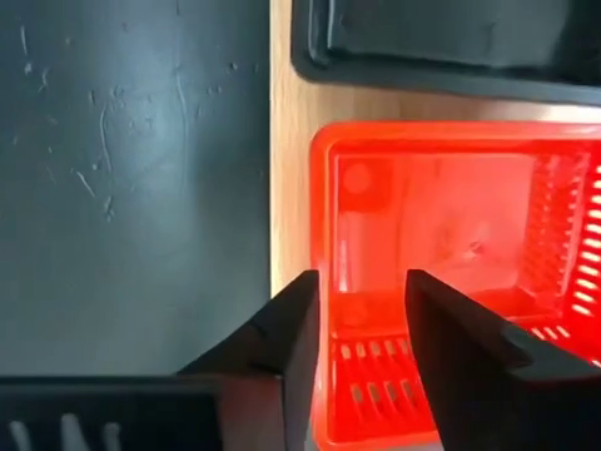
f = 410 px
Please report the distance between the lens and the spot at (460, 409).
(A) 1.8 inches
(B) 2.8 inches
B
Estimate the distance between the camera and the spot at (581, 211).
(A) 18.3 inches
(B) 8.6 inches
B
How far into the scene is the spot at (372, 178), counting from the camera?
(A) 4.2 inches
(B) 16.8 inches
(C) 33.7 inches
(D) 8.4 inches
D
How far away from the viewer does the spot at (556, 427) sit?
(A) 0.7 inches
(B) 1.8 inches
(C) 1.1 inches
B
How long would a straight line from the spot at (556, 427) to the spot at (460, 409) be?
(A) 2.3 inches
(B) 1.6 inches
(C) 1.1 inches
C
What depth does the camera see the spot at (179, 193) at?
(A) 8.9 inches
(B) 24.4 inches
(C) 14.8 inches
A
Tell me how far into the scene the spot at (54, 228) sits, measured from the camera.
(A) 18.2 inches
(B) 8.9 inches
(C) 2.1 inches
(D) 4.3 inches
B
